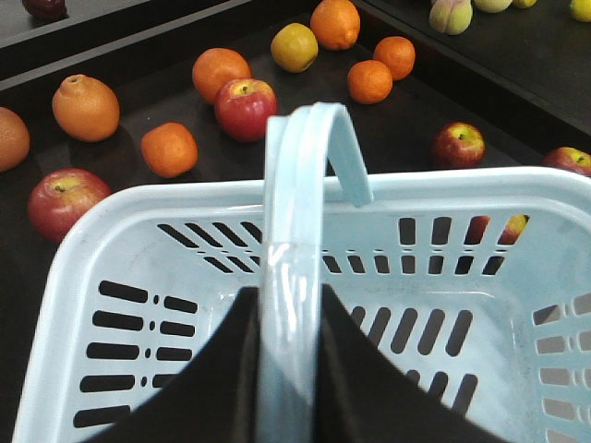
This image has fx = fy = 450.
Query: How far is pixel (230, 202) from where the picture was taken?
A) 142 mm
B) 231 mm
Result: B
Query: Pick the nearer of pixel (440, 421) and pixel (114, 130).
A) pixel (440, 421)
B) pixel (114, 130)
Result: A
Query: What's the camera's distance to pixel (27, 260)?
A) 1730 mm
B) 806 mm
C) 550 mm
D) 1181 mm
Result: C
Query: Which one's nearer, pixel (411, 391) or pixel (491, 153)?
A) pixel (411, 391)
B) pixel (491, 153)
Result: A
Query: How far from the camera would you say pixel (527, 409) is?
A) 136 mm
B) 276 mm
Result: B
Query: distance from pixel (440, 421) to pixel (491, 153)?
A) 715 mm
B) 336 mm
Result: A
